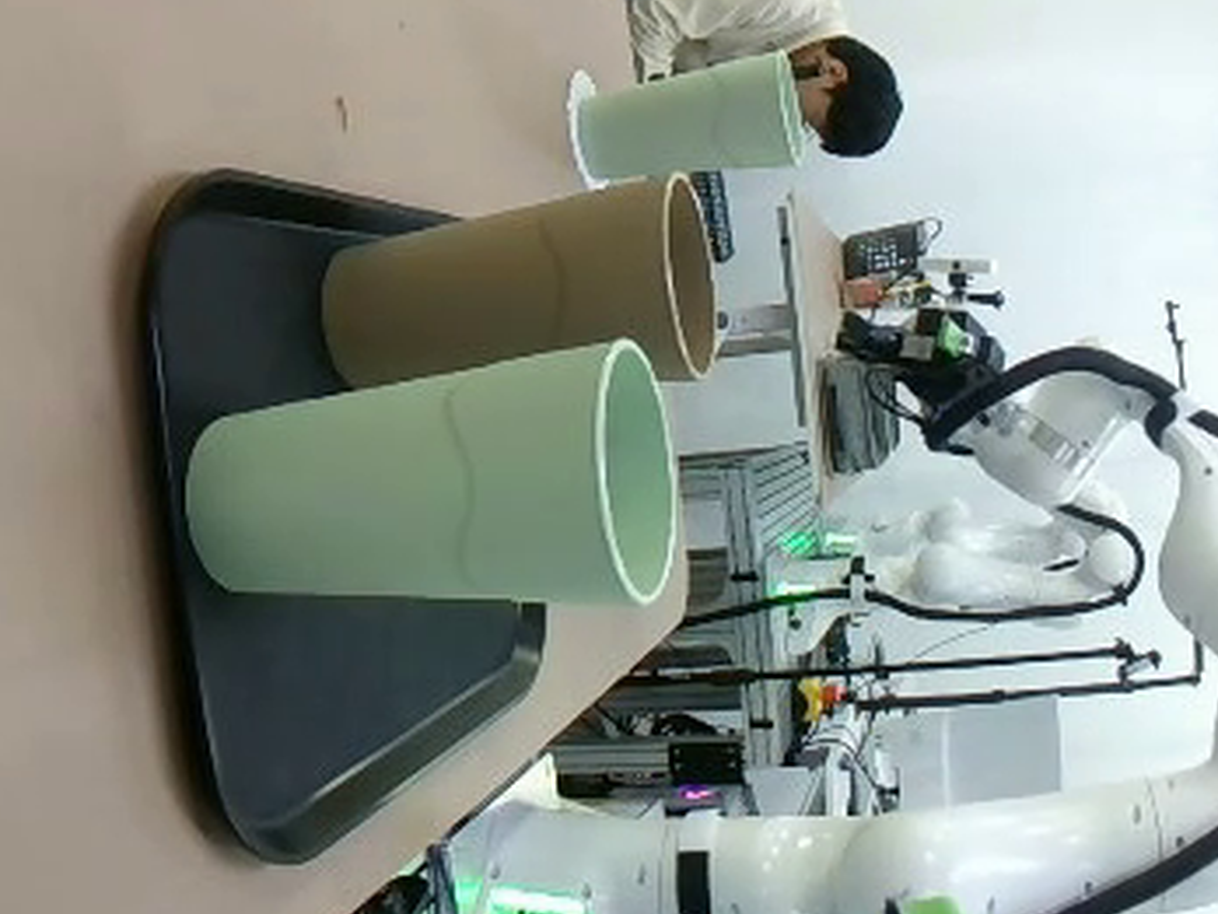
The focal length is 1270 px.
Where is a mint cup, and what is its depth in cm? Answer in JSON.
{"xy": [512, 481], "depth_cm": 38.5}
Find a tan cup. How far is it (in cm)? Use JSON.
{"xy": [607, 264], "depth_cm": 48.4}
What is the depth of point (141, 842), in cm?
39.8
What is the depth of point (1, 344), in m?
0.354
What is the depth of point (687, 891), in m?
0.947
